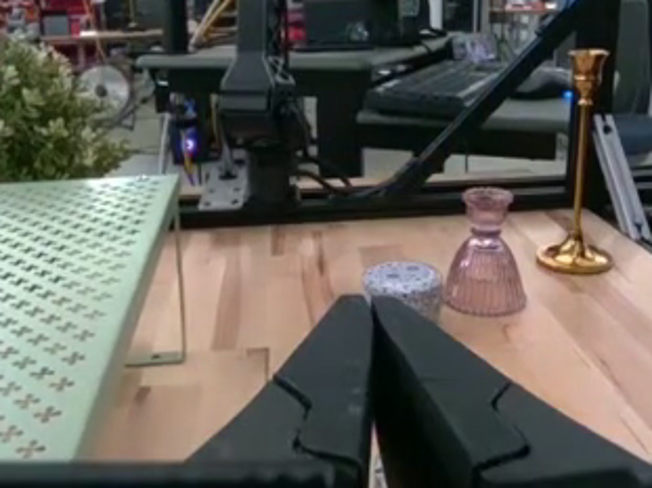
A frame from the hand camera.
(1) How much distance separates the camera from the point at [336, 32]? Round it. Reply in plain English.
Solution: The picture puts the point at [336, 32] at a depth of 116 cm.
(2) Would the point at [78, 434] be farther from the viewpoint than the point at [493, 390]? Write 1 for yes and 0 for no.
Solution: 1
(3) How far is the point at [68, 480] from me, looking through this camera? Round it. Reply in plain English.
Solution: From where the picture was taken, the point at [68, 480] is about 4 cm away.
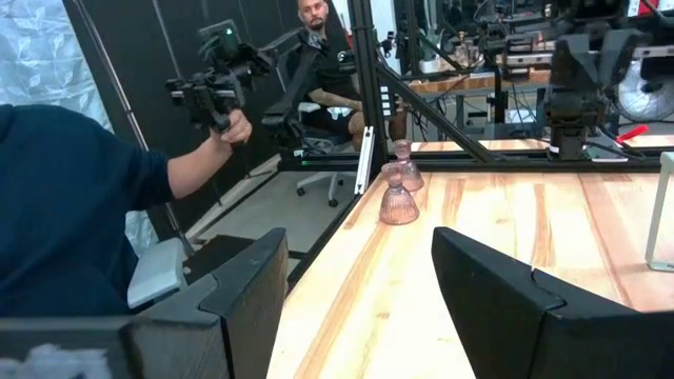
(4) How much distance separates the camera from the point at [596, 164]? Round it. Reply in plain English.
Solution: The picture puts the point at [596, 164] at a depth of 58 cm.
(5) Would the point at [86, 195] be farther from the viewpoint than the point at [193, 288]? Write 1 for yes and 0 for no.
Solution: 1
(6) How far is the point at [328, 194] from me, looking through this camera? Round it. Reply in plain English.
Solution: From where the picture was taken, the point at [328, 194] is about 271 cm away.
